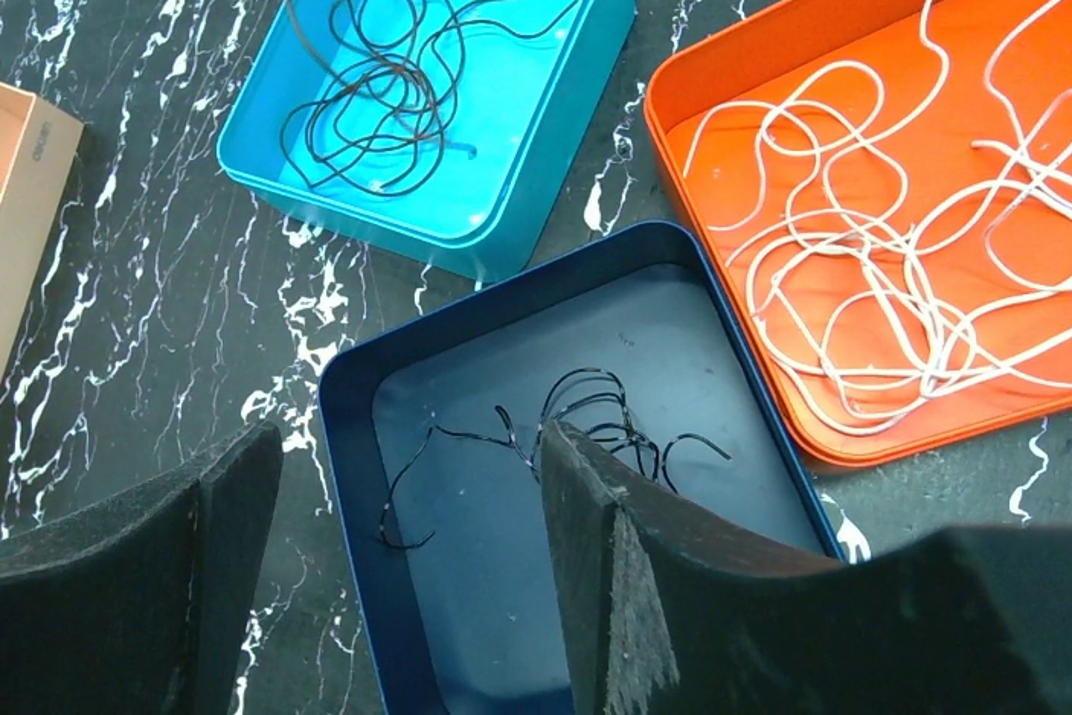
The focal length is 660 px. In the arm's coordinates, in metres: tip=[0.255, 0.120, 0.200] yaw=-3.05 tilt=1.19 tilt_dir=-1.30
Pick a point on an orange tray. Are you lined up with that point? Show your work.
Orange tray: at (845, 20)
Where the gripper would land if lowered vertically: (581, 490)
Error right in the image ≈ 0.136 m
Error up in the image ≈ 0.195 m
Image right, in the arm's axes = (cos(yaw), sin(yaw)) = (cos(-3.05), sin(-3.05)) = (-0.996, -0.091)
Image up, in the arm's axes = (-sin(yaw), cos(yaw)) = (0.091, -0.996)
Move = error right × image right + error up × image up = 0.136 × (-0.996, -0.091) + 0.195 × (0.091, -0.996) = (-0.118, -0.207) m
Goal = tip + move = (0.255, 0.120) + (-0.118, -0.207) = (0.137, -0.087) m
Distance to move = √((-0.118)² + (-0.207)²) = 0.238 m
Lined up (within 0.02 m)? 0.238 ≥ 0.02, so no
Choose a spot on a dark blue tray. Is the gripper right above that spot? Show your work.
Dark blue tray: at (621, 310)
Where the gripper would land if lowered vertically: (581, 490)
Error right in the image ≈ 0.026 m
Error up in the image ≈ 0.085 m
Image right, in the arm's axes = (cos(yaw), sin(yaw)) = (cos(-3.05), sin(-3.05)) = (-0.996, -0.091)
Image up, in the arm's axes = (-sin(yaw), cos(yaw)) = (0.091, -0.996)
Move = error right × image right + error up × image up = 0.026 × (-0.996, -0.091) + 0.085 × (0.091, -0.996) = (-0.018, -0.087) m
Goal = tip + move = (0.255, 0.120) + (-0.018, -0.087) = (0.237, 0.033) m
Distance to move = √((-0.018)² + (-0.087)²) = 0.089 m
Lined up (within 0.02 m)? 0.089 ≥ 0.02, so no
